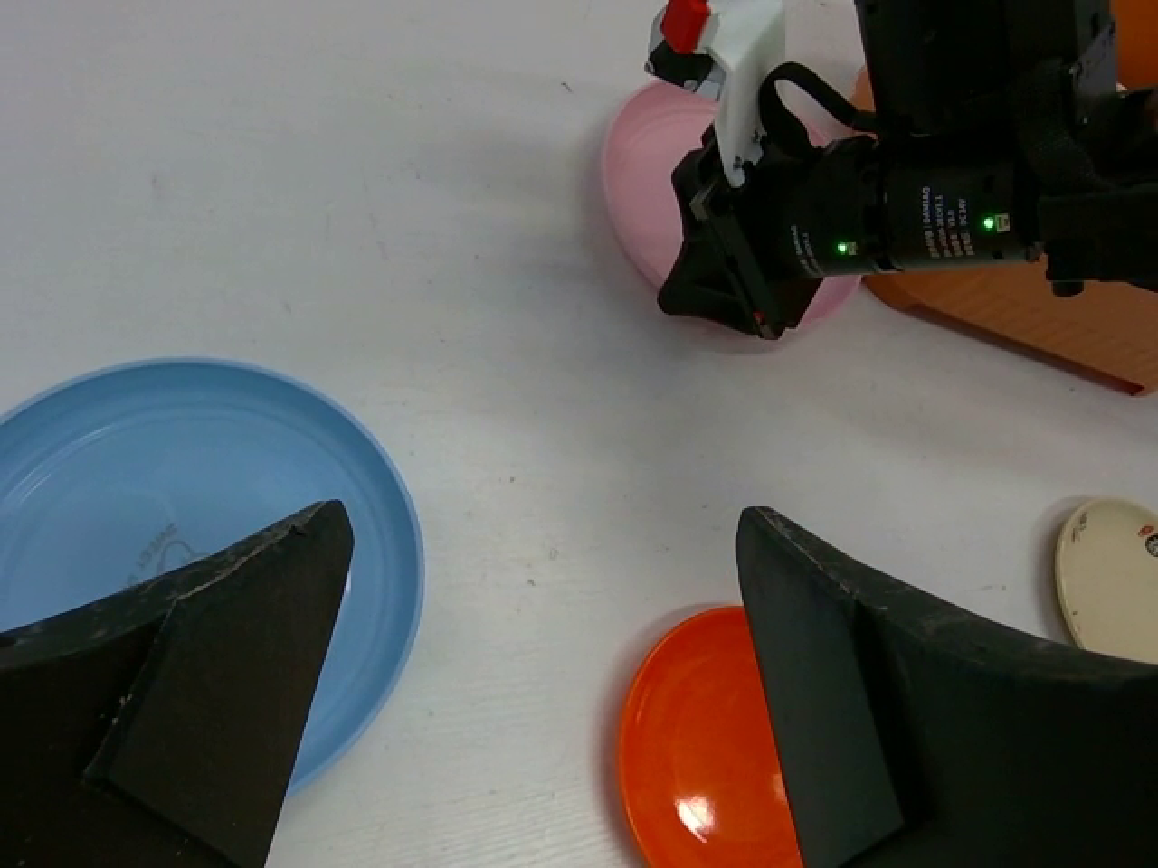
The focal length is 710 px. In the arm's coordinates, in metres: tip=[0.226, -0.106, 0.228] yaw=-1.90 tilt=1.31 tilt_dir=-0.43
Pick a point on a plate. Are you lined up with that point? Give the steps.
Plate: at (138, 469)
Going straight down, the gripper lands at: (402, 639)
Error right in the picture: about -0.124 m
Error up in the picture: about 0.070 m
Picture right, in the arm's axes = (cos(yaw), sin(yaw)) = (cos(-1.90), sin(-1.90)) = (-0.323, -0.946)
Picture up, in the arm's axes = (-sin(yaw), cos(yaw)) = (0.946, -0.323)
Move = error right * picture right + error up * picture up = -0.124 * (-0.323, -0.946) + 0.070 * (0.946, -0.323) = (0.106, 0.095) m
Target = tip + move = (0.226, -0.106) + (0.106, 0.095) = (0.332, -0.011) m
Length of the move = sqrt(0.106^2 + 0.095^2) = 0.142 m
Lined up (within 0.02 m)? 0.142 >= 0.02, so no
